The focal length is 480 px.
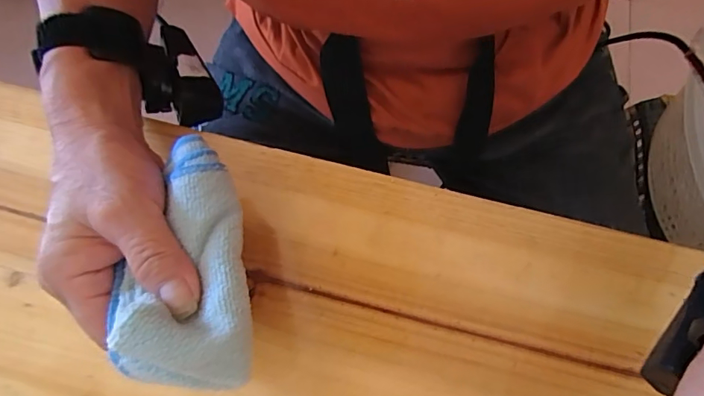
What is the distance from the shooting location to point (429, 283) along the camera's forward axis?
292mm

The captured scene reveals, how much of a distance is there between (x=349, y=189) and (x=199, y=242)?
0.356 ft

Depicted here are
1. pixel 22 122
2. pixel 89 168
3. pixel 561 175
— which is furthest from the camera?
pixel 561 175

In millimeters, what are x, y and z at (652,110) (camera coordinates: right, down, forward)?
(360, -104, 547)

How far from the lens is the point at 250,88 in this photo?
0.446 meters

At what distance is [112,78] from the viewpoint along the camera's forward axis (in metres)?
0.284

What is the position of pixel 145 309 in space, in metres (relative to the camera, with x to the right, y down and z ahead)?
(-0.085, 0.047, 0.204)

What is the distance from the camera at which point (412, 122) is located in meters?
0.376

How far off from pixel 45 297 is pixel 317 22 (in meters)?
0.241

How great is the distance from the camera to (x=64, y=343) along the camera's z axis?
295 mm

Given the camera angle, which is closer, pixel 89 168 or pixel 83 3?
pixel 89 168

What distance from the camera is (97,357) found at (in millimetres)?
290

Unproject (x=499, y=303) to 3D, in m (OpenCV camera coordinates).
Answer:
(0.091, 0.066, 0.286)

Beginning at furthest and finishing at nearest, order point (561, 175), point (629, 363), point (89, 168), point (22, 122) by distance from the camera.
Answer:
point (561, 175) → point (22, 122) → point (629, 363) → point (89, 168)

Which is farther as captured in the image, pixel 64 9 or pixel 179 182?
pixel 64 9

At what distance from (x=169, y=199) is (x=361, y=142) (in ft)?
0.653

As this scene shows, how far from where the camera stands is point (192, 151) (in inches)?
10.09

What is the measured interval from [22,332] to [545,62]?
1.307ft

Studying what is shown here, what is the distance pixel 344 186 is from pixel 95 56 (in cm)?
16.2

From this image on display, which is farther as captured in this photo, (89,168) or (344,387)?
(344,387)

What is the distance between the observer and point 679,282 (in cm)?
28.0

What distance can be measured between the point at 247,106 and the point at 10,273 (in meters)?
0.217

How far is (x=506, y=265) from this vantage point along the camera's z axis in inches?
11.59
